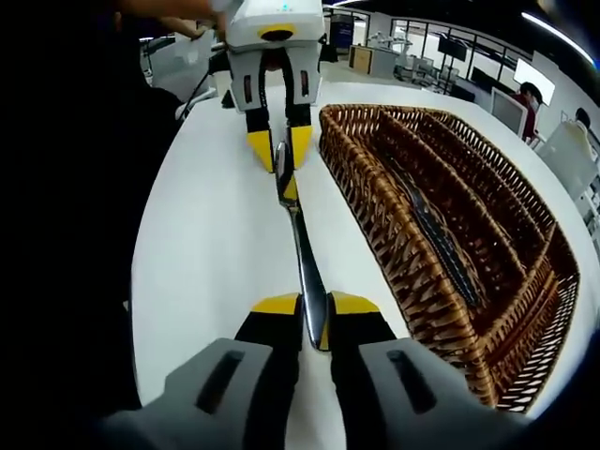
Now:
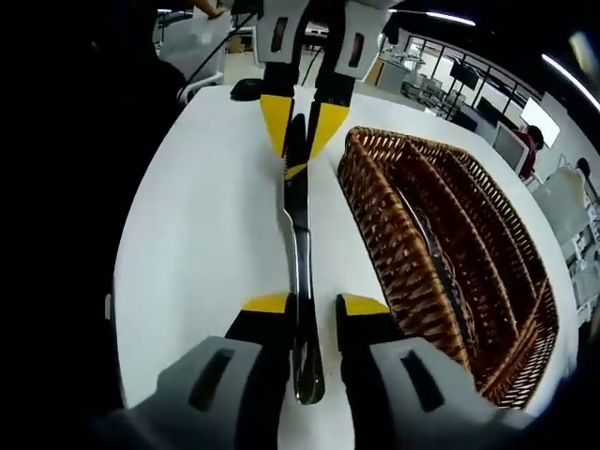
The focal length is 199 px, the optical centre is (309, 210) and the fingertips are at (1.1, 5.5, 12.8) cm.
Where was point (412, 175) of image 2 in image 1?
[391, 139]
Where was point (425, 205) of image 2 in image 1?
[405, 163]
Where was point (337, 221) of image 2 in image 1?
[325, 196]
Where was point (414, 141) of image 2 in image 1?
[388, 109]
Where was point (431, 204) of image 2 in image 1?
[411, 160]
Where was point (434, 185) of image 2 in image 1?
[413, 144]
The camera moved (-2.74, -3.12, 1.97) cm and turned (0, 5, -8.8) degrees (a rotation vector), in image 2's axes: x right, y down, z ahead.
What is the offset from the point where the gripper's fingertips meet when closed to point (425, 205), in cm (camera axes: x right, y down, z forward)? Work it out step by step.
In image 1: (405, 163)
Lens distortion: too large to triangulate
Estimated depth ≈ 19.0 cm
Right of the camera ≈ 12.5 cm
Down from the camera ≈ -0.6 cm
Offset = (right, down, depth) − fingertips = (12.5, -0.6, 19.0) − (1.1, 5.5, 12.8) = (11.4, -6.1, 6.2) cm
Is that point where the fingertips would close? no
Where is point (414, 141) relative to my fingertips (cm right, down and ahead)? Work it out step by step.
In image 1: (388, 109)
Lens distortion: significant, but it mostly cancels in the depth
With the camera's turn undone = (388, 109) rotated by (0, -5, 8.8) degrees = (382, 124)
Disparity in x = 382 − 414 = -32 px
Pixels from centre = 382 − 309 = 73 px
Depth = (focal length × move right − pixels from centre × move ahead) / disparity = (199 × (-2.74) − 73 × 1.97) / (-32) = (-545.26 − 143.81) / (-32) = -689.07 / (-32) = 21.5 cm
Right of the camera ≈ 13.2 cm
Down from the camera ≈ -8.8 cm
Offset = (right, down, depth) − fingertips = (13.2, -8.8, 21.5) − (1.1, 5.5, 12.8) = (12.1, -14.3, 8.7) cm
Is that point where the fingertips would close? no
